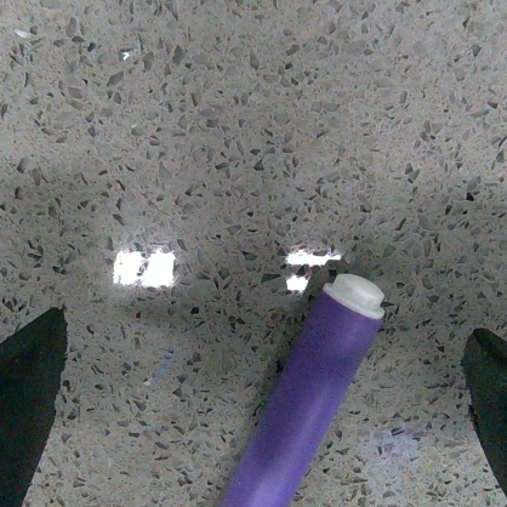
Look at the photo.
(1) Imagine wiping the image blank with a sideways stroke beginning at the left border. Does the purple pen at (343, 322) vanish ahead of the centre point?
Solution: no
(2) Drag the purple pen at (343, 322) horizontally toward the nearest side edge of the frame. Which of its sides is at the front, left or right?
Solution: right
